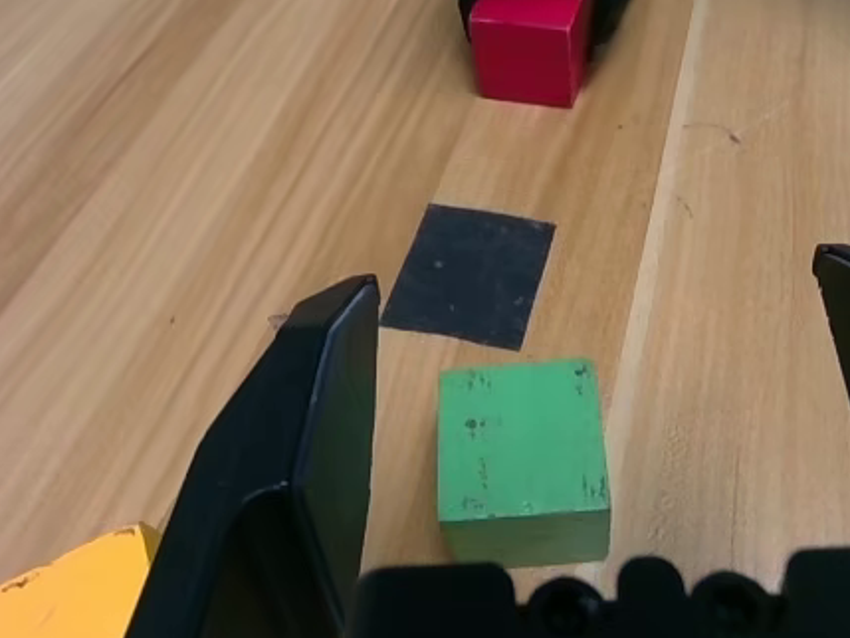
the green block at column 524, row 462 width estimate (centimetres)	4
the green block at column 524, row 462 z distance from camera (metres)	0.19
